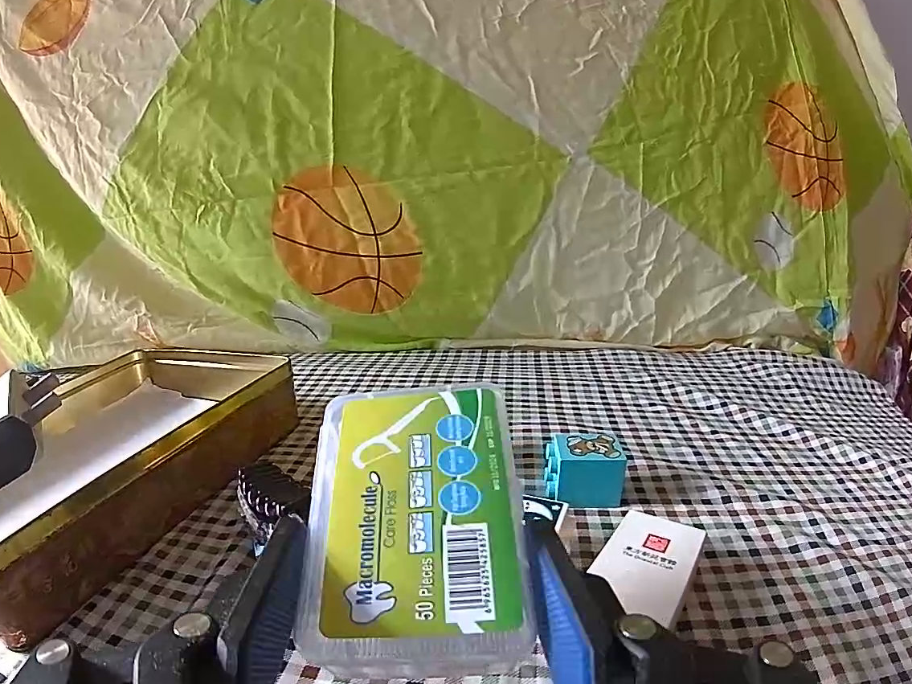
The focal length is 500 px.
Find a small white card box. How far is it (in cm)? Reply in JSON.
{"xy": [651, 567], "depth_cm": 17.3}
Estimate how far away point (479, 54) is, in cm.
39.5
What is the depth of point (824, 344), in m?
0.45
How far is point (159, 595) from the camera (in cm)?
20.1
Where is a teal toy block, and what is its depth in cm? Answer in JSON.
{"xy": [587, 471], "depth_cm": 24.9}
